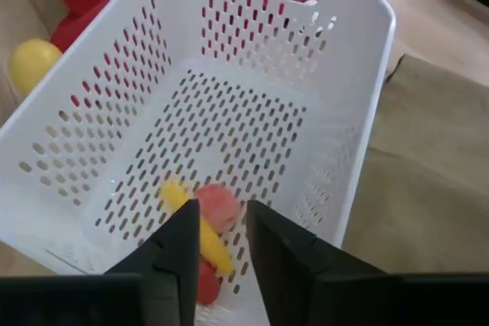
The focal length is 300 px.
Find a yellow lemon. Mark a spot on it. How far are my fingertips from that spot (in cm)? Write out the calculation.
Where the fingertips would meet: at (231, 212), depth ≈ 10.9 cm
Yellow lemon: at (35, 55), depth ≈ 21.9 cm
Ahead = object depth - fingertip depth = 21.9 - 10.9 = 11.0 cm
Right of the fingertips ≈ -13.6 cm
Down from the fingertips ≈ -9.8 cm
Straight-line distance = sqrt(ahead^2 + right^2 + down^2) = sqrt(11.0^2 + (-13.6)^2 + (-9.8)^2) = 20.0 cm
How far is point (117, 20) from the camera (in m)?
0.173
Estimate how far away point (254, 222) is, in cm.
9.1
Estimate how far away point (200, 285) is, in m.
0.169
